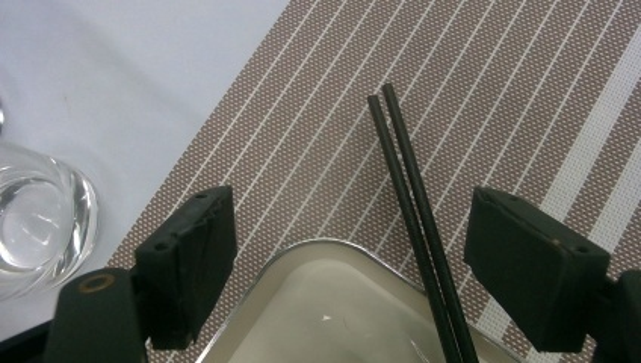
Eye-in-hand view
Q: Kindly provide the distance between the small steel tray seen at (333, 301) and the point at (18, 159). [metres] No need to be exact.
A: 0.17 metres
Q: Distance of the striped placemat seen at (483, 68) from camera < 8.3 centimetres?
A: No.
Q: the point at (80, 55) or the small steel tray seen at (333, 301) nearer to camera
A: The small steel tray seen at (333, 301) is the nearer one.
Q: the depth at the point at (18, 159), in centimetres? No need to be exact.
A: The depth is 16 centimetres.
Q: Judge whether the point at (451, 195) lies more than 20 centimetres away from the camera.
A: No.
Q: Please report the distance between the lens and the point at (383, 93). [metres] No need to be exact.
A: It's about 0.16 metres away.
